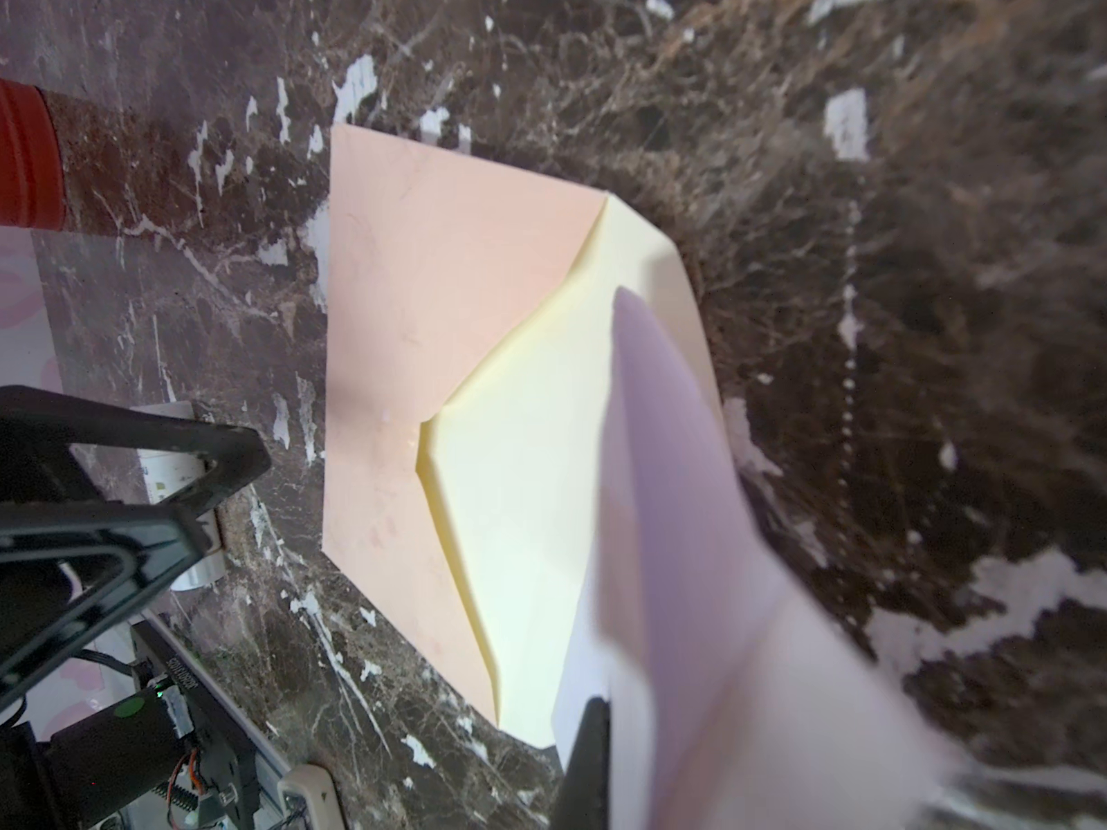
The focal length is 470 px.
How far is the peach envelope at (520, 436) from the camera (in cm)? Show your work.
Physical span ~ 16.2 cm
Edges: (511, 733), (529, 173)
Apparent span = sqrt((529 - 511)**2 + (733 - 173)**2) = 560 px
Depth = focal length * physical span / apparent span = 470 * 16.2 / 560 = 13.6 cm
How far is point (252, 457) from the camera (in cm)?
15.9
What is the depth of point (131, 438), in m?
0.147
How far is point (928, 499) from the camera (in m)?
0.083
